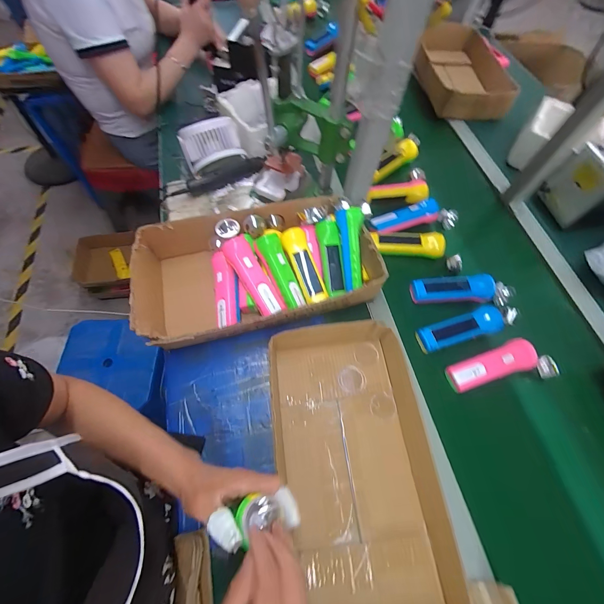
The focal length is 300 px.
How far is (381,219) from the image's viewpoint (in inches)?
26.59

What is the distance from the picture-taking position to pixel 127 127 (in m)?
0.914

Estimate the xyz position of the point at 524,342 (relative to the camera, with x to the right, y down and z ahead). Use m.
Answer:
(0.402, 0.073, 0.537)

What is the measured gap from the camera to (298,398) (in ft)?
1.665

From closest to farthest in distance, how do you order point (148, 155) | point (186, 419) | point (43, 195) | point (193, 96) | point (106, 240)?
point (186, 419)
point (193, 96)
point (148, 155)
point (106, 240)
point (43, 195)

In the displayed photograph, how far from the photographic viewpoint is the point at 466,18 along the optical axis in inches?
43.07

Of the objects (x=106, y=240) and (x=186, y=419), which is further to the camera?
(x=106, y=240)

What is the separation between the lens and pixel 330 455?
1.563 feet

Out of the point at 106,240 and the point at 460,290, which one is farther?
the point at 106,240

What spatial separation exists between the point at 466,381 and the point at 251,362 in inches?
15.06

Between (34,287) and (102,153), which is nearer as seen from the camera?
(102,153)

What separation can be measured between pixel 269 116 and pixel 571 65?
196.0cm

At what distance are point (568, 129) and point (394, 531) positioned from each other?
2.695 ft

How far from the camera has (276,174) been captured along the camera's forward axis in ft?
2.261

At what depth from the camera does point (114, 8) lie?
713 millimetres

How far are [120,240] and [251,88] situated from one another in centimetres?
89.6

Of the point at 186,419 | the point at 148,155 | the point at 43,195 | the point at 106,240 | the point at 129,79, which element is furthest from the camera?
the point at 43,195

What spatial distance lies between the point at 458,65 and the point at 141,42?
1.044m

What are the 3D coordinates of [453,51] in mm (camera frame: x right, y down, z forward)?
(552, -916, 1085)

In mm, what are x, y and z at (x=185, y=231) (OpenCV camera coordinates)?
(-225, -135, 573)

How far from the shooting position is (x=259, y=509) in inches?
13.23

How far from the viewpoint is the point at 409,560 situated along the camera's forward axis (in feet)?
1.376

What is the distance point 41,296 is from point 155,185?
0.820 m
